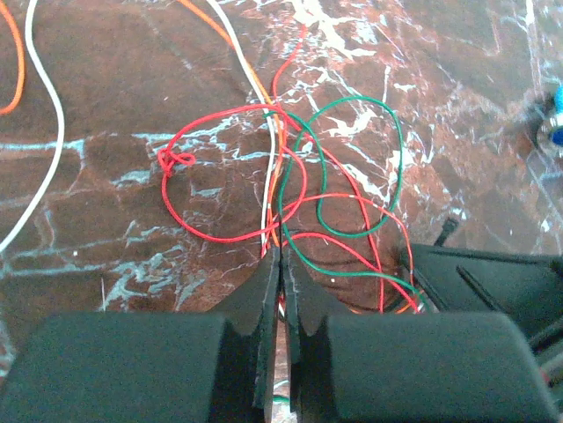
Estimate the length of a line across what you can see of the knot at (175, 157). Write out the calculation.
Real span ~ 1.3 cm
Edges: (161, 165), (185, 152)
Span in pixels = sqrt((185 - 161)**2 + (165 - 152)**2) = 27 px
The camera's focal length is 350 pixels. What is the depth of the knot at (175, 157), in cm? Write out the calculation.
Depth = focal length * real span / span in pixels = 350 * 1.3 / 27 = 16.9 cm
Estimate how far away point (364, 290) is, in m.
0.208
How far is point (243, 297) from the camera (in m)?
0.088
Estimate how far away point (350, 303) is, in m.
0.202
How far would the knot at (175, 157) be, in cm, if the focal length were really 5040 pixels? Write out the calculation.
Depth = focal length * real span / span in pixels = 5040 * 1.3 / 27 = 242.7 cm
